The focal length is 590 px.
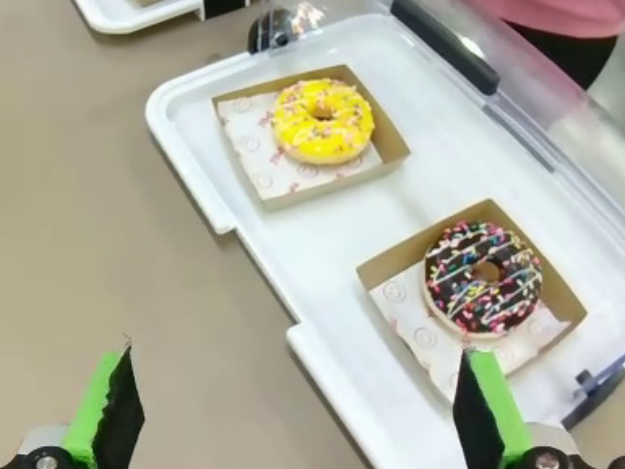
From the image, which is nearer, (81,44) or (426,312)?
(426,312)

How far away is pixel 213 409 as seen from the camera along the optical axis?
407 millimetres

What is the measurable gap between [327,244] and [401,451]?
178 millimetres

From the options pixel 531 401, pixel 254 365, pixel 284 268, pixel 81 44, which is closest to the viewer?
pixel 531 401

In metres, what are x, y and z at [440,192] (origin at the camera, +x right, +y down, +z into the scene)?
(0.116, -0.037, 0.521)

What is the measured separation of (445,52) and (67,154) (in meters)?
0.365

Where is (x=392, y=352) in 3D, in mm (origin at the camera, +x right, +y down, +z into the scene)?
(60, 89, 432)

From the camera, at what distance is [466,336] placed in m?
0.423

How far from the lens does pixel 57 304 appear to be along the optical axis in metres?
0.441

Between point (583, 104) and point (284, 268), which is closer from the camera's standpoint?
point (583, 104)

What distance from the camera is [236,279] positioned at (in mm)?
465

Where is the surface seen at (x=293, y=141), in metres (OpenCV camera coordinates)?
(-0.017, -0.080, 0.508)

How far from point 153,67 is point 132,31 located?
73mm

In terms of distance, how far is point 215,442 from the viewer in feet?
1.294

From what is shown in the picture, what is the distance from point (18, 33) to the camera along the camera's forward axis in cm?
61.8

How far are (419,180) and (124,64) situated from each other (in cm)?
33.6

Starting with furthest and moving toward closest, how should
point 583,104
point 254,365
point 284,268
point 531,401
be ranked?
point 284,268 > point 254,365 > point 531,401 > point 583,104

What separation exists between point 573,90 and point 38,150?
1.548ft

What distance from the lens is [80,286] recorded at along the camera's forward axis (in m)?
0.451

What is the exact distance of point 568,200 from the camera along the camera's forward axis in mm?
525

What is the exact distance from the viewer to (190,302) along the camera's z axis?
1.483 ft

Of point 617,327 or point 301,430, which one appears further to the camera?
point 617,327

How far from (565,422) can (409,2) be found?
0.312m
